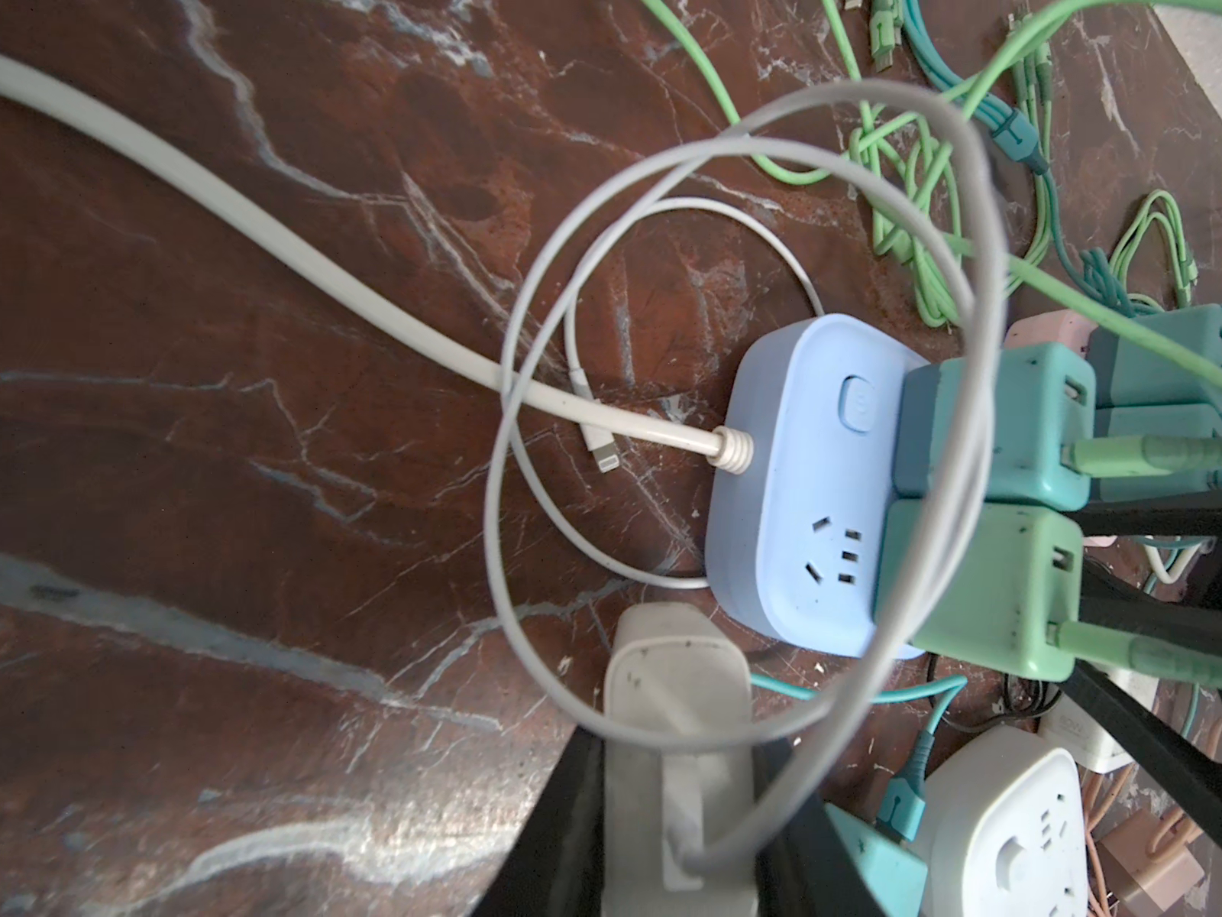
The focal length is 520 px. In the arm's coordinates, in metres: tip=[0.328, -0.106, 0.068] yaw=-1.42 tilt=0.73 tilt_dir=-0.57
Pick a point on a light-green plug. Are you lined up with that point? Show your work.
Light-green plug: pixel (985, 594)
Where the gripper would land if lowered vertically: (679, 753)
Error right in the image ≈ 0.090 m
Error up in the image ≈ 0.019 m
Image right, in the arm's axes = (cos(yaw), sin(yaw)) = (cos(-1.42), sin(-1.42)) = (0.150, -0.989)
Image up, in the arm's axes = (-sin(yaw), cos(yaw)) = (0.989, 0.150)
Move = error right × image right + error up × image up = 0.090 × (0.150, -0.989) + 0.019 × (0.989, 0.150) = (0.032, -0.086) m
Target = tip + move = (0.328, -0.106) + (0.032, -0.086) = (0.360, -0.192) m
Distance to move = √(0.032² + (-0.086)²) = 0.092 m
Lined up (within 0.02 m)? 0.092 ≥ 0.02, so no
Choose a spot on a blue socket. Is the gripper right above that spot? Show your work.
Blue socket: pixel (794, 491)
Where the gripper would land if lowered vertically: (679, 753)
Error right in the image ≈ 0.054 m
Error up in the image ≈ 0.044 m
Image right, in the arm's axes = (cos(yaw), sin(yaw)) = (cos(-1.42), sin(-1.42)) = (0.150, -0.989)
Image up, in the arm's axes = (-sin(yaw), cos(yaw)) = (0.989, 0.150)
Move = error right × image right + error up × image up = 0.054 × (0.150, -0.989) + 0.044 × (0.989, 0.150) = (0.052, -0.047) m
Target = tip + move = (0.328, -0.106) + (0.052, -0.047) = (0.380, -0.153) m
Distance to move = √(0.052² + (-0.047)²) = 0.070 m
Lined up (within 0.02 m)? 0.070 ≥ 0.02, so no
